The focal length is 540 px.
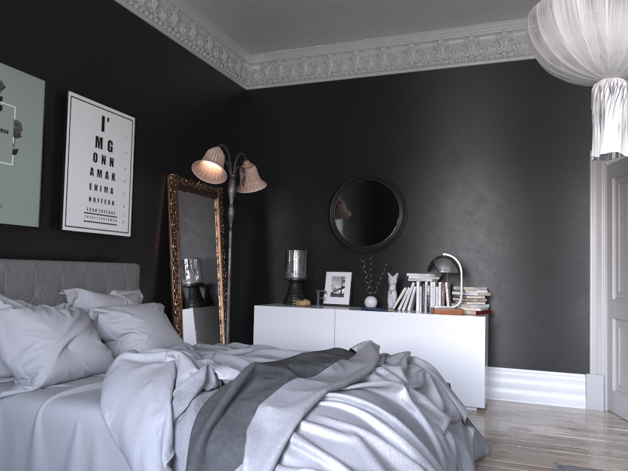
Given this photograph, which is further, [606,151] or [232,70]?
[232,70]

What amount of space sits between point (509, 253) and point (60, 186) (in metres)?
4.25

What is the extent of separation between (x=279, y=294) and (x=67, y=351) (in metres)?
3.51

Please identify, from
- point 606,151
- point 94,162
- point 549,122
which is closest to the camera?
point 606,151

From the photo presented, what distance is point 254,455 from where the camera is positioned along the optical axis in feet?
7.00

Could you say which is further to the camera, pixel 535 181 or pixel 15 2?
pixel 535 181

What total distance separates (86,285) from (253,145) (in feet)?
10.5

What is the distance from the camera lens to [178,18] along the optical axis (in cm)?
535

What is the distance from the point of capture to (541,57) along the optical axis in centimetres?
276

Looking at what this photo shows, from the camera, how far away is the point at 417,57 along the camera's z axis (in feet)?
19.8

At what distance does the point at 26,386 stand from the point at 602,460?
3.73 metres

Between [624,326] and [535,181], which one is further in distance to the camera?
[535,181]

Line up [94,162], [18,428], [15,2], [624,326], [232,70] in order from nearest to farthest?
[18,428]
[15,2]
[94,162]
[624,326]
[232,70]

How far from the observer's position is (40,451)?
2.72 m

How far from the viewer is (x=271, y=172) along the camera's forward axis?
262 inches

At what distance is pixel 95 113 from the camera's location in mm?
4352

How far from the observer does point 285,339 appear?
5.75 meters

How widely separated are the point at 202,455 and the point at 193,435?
4.3 inches

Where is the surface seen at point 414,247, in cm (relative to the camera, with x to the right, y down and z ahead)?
(110, 1, 598)

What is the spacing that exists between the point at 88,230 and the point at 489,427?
3.64 m

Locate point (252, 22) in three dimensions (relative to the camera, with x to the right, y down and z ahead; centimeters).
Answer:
(-65, -239, 581)

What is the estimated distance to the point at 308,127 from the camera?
6499 millimetres

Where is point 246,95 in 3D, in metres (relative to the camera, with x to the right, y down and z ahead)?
(-0.85, -1.89, 6.83)
